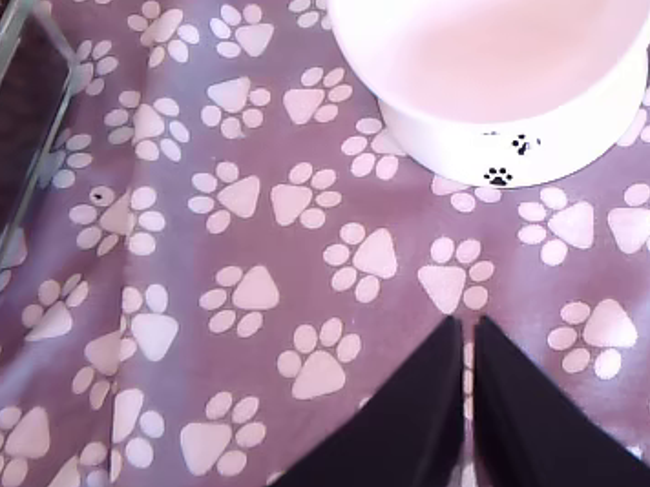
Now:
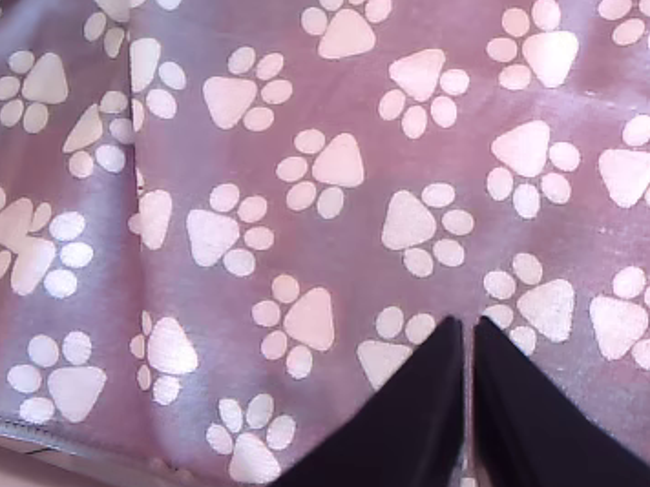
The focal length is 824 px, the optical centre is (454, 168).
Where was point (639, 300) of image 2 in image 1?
out of view
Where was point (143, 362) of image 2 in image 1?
out of view
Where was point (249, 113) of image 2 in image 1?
[222, 458]
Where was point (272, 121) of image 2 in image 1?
[245, 464]
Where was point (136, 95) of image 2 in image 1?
[115, 446]
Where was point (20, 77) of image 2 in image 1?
[5, 432]
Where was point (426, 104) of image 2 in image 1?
hidden
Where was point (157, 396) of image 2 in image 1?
out of view
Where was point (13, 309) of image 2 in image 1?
out of view
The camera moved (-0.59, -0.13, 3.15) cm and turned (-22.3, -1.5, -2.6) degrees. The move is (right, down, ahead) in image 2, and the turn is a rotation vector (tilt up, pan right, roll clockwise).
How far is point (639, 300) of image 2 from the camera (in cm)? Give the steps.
In image 1: out of view, so can't triangulate
Depth by eye ≈ 27.2 cm
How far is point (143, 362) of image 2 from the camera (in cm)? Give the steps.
In image 1: out of view, so can't triangulate
Depth by eye ≈ 29.5 cm
